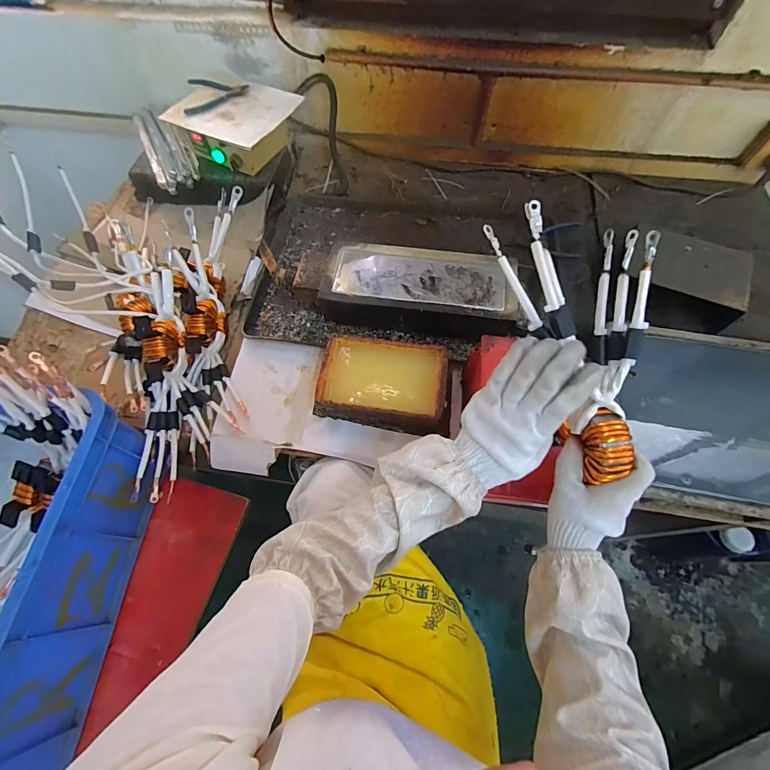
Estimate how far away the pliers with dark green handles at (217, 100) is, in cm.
80.2
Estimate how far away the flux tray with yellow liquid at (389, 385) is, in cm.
60.8
